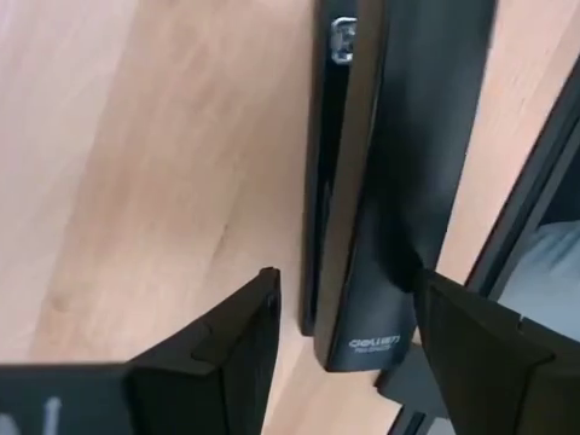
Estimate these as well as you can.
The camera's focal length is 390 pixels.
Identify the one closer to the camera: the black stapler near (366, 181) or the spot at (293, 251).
the black stapler near (366, 181)

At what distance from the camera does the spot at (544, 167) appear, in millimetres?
approx. 160 mm

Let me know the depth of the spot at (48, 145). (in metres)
approx. 0.125 m

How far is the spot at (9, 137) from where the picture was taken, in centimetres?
approx. 12.3 cm

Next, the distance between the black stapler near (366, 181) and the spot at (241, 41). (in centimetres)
approx. 6.8 cm

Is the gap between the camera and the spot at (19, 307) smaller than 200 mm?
yes

